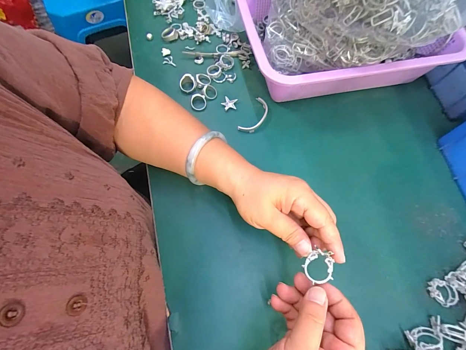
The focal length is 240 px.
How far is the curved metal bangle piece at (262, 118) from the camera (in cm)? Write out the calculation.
Edge pixels: (263, 99), (242, 131)
Actual size ≈ 5.8 cm
Size in pixels = sqrt((263 - 242)^2 + (131 - 99)^2) = 38 px
Distance = focal length * actual size / size in pixels = 240 * 5.8 / 38 = 36.6 cm
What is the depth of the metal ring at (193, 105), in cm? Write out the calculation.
Edge pixels: (198, 93), (198, 111)
Actual size ≈ 2.8 cm
Size in pixels = 111 - 93 = 18 px
Distance = focal length * actual size / size in pixels = 240 * 2.8 / 18 = 37.3 cm
